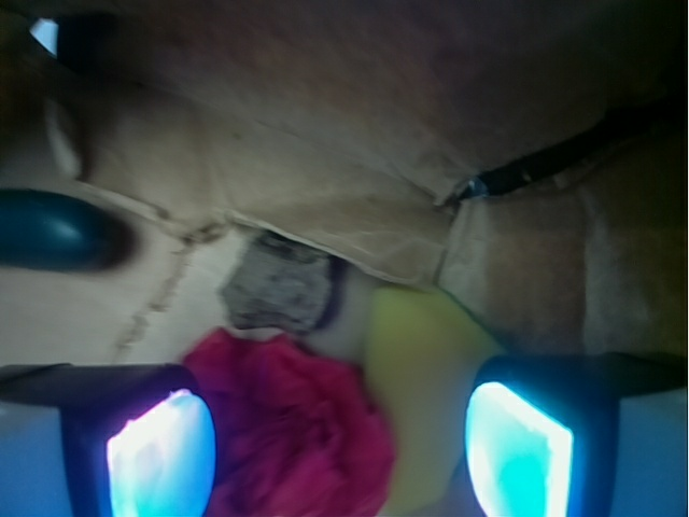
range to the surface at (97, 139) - 13 centimeters.
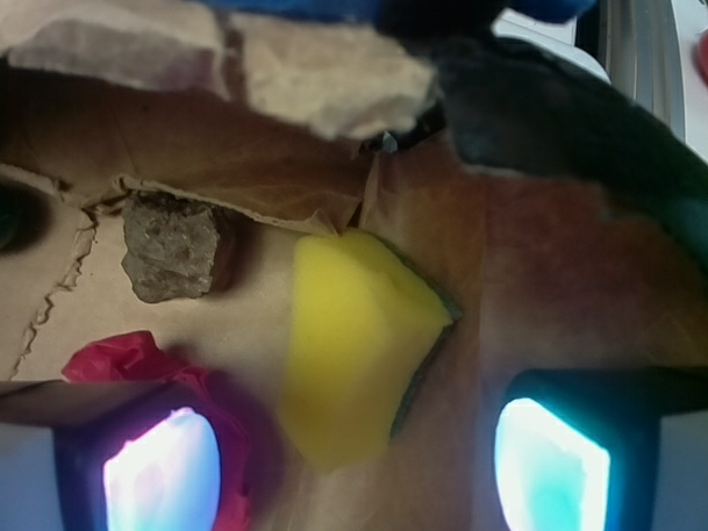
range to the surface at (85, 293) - 12 centimeters.
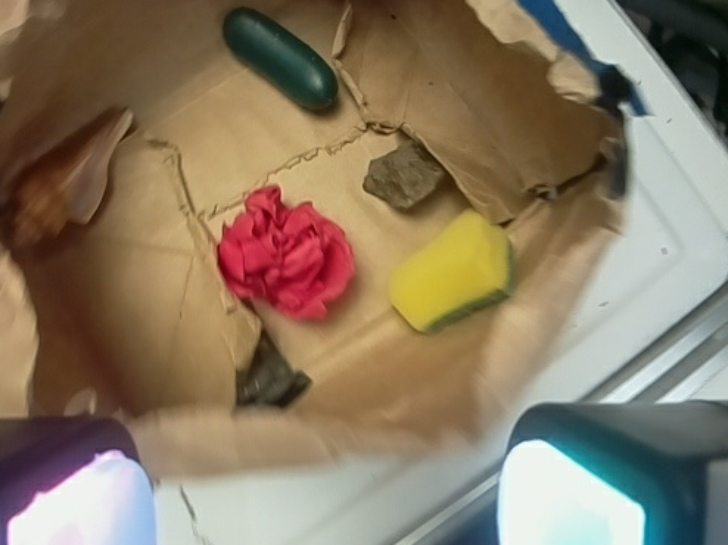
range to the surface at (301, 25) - 27 centimeters.
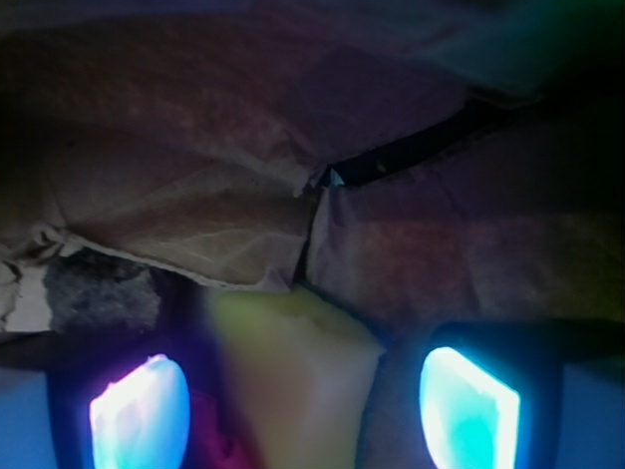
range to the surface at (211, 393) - 10 centimeters.
